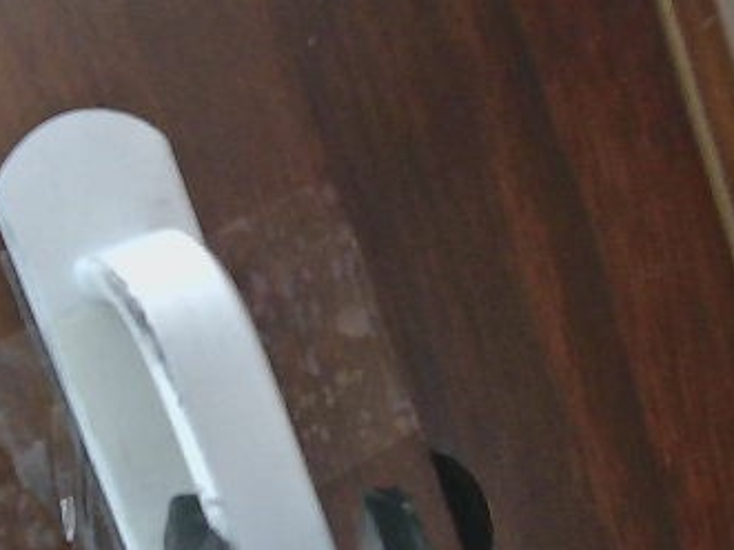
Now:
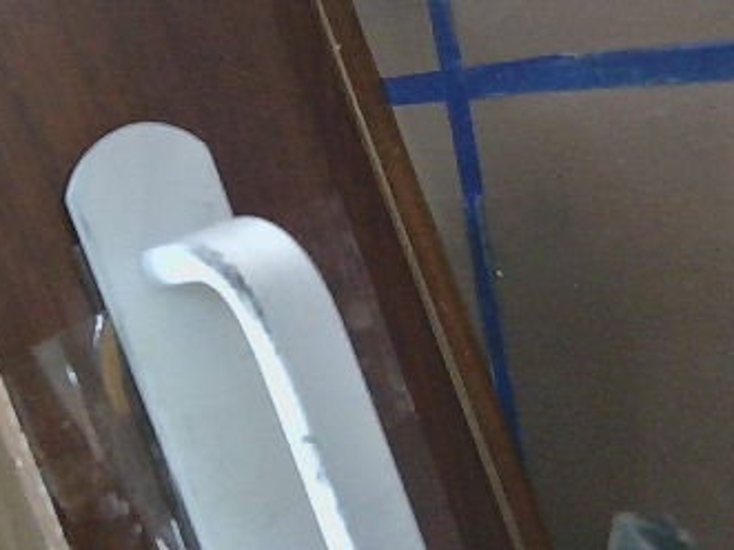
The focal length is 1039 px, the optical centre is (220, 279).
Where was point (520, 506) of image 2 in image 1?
out of view
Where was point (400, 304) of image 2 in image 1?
[699, 254]
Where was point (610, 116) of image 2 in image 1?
out of view
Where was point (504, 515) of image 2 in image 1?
out of view
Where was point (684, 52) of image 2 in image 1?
out of view
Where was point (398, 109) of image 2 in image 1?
out of view
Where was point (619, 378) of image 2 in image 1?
out of view
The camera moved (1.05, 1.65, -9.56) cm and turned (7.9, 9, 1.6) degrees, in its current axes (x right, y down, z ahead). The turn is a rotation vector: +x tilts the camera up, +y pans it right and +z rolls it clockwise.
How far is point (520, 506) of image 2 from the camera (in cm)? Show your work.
Match in image 1: out of view, so can't triangulate
Depth by eye ≈ 34.8 cm
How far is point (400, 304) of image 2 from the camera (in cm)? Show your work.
Match in image 1: (699, 254)
Lens distortion: small
Without the rotation = (699, 254) rotated by (-7.9, -9, -1.6) degrees = (516, 385)
Parallax in x = 516 - 400 = 116 px
Pixels from centre = 516 - 220 = 296 px
Depth = (focal length * move right - pixels from centre * move ahead) / parallax = (1039 * 1.05 - 296 * (-9.56)) / 116 = (1090.95 - (-2829.76)) / 116 = 3920.71 / 116 = 33.8 cm
